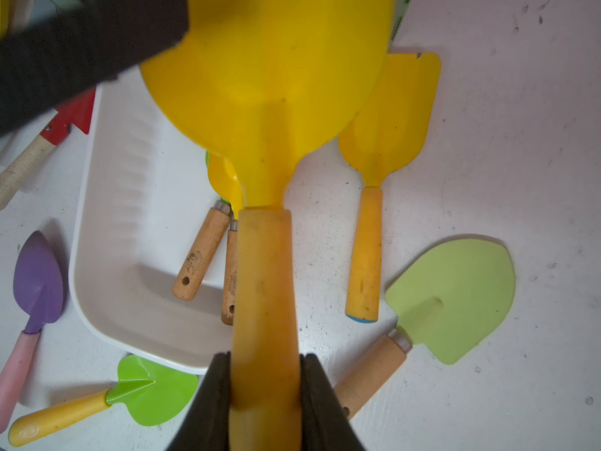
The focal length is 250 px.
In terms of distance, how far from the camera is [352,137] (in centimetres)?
23.2

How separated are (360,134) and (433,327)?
0.167 metres

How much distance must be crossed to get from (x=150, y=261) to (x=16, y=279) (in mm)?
166

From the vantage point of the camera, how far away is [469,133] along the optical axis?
0.230 metres

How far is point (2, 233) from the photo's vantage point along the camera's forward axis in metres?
0.260

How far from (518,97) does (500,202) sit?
81 mm

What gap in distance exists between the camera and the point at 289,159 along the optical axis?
8.8 centimetres

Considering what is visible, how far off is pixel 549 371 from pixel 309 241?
21.4cm

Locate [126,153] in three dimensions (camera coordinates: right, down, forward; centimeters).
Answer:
(-17.5, -6.8, 23.3)

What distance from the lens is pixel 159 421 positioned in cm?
25.0

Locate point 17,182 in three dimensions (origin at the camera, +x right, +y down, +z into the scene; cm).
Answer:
(-29.6, -4.2, 22.9)

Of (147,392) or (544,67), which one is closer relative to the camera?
(544,67)

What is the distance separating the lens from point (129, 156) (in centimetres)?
23.8

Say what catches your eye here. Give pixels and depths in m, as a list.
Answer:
- yellow shovel [273, 78]: 0.086 m

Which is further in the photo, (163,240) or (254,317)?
(163,240)

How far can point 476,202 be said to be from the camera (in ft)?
0.758

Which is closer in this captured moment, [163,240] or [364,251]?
[364,251]

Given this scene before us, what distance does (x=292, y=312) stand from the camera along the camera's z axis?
0.079 meters
